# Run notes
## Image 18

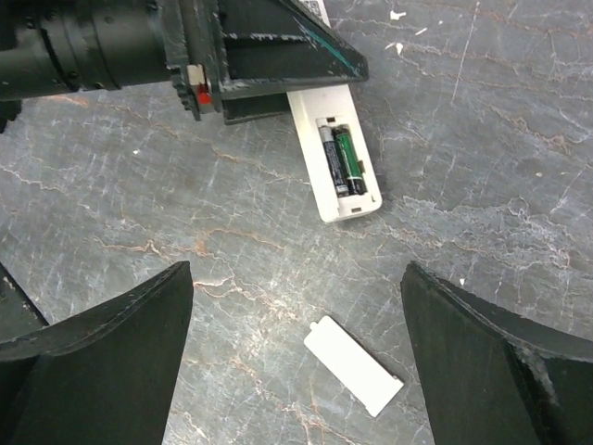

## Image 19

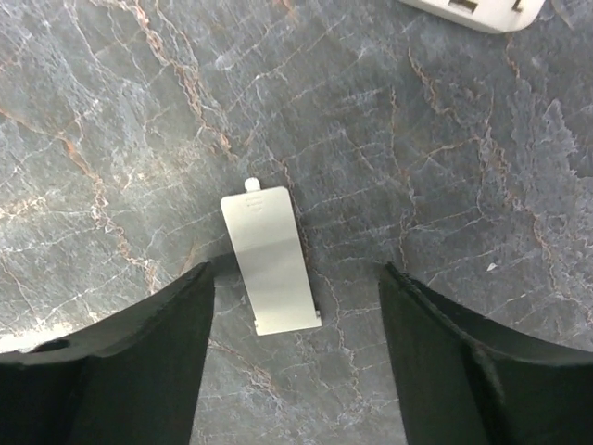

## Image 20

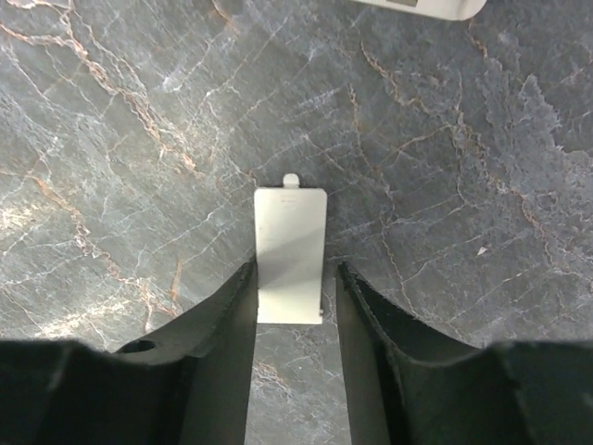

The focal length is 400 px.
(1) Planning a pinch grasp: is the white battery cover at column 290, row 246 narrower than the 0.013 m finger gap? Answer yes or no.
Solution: No
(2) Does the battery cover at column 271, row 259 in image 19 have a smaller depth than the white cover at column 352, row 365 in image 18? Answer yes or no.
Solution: Yes
